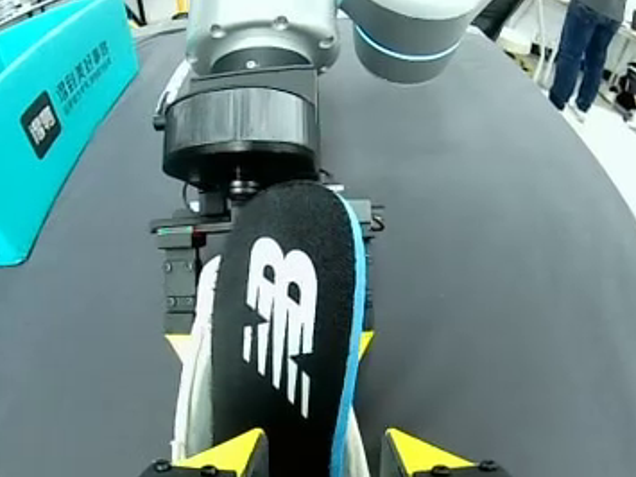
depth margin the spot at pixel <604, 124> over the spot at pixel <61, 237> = 1.846 m
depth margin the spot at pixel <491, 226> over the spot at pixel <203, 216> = 0.104 m
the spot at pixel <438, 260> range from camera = 0.295 m
